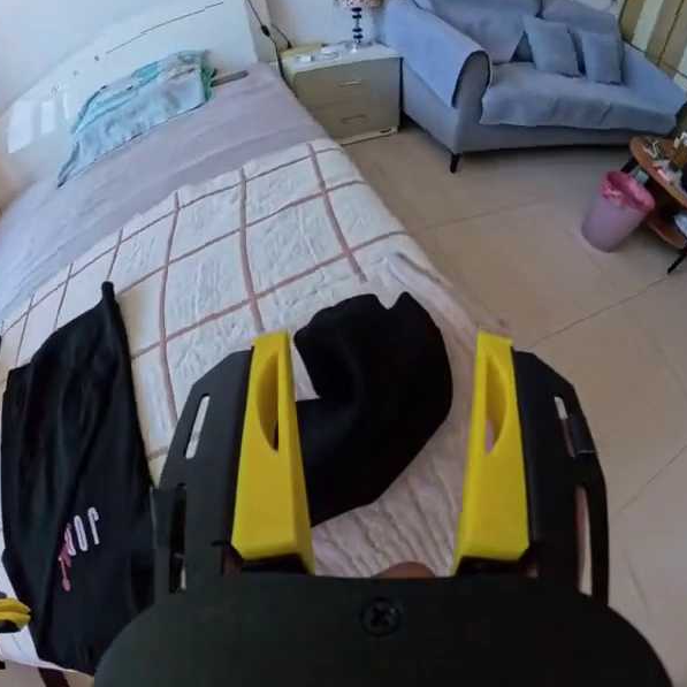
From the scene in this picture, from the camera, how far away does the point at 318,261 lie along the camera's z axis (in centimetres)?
54.3

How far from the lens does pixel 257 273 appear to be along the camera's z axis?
552 millimetres

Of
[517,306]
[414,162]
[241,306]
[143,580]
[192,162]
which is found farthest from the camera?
[414,162]

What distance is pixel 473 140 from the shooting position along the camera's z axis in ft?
4.310

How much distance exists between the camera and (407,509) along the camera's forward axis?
0.347 meters

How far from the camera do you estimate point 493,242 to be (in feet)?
4.178

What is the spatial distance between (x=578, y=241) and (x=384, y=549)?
1.574 meters

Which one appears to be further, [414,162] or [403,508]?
[414,162]

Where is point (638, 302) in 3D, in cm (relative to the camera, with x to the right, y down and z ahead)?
(129.6, -22.3, 104.9)

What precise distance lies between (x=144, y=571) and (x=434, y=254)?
4.358ft

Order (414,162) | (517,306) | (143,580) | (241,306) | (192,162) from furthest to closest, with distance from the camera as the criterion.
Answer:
(414,162) > (517,306) > (192,162) > (241,306) > (143,580)

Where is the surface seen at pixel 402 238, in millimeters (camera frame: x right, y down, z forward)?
(99, -184, 543)

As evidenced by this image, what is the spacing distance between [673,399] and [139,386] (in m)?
1.697

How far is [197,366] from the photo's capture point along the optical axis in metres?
0.482

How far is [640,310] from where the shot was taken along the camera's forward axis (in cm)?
103.1

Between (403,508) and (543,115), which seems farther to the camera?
(543,115)

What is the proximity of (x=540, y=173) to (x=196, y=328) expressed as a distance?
6.234 ft

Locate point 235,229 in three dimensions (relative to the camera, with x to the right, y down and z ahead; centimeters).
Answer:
(-22.1, -23.0, 62.1)

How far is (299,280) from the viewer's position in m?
0.530

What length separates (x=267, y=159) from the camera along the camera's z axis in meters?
0.741

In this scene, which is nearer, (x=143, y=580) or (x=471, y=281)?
(x=143, y=580)

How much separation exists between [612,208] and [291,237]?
1.339m

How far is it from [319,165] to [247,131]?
14.38 inches
